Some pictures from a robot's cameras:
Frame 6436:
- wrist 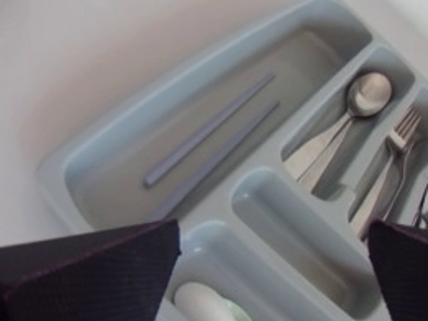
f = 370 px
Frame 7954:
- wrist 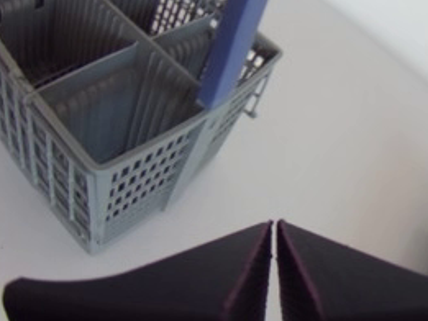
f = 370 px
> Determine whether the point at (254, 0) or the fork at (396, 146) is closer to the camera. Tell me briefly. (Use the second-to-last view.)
I'd say the fork at (396, 146).
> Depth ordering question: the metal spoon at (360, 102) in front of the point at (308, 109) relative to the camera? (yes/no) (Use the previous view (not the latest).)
No
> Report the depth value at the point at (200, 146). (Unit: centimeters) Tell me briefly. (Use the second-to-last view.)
Depth: 29.1 cm.
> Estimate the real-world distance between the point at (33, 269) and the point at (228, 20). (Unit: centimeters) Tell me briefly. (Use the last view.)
Roughly 19.4 cm.
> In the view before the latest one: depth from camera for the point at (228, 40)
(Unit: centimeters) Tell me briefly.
Maybe 28.6 cm.
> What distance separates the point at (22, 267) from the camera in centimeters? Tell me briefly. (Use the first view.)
About 5.6 cm.
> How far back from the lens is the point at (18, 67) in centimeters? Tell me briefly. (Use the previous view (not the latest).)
Approximately 26.8 cm.
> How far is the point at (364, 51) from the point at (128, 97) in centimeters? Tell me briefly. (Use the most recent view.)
My estimate is 43.9 cm.
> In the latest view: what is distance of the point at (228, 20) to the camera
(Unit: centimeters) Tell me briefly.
It's about 14.8 cm away.
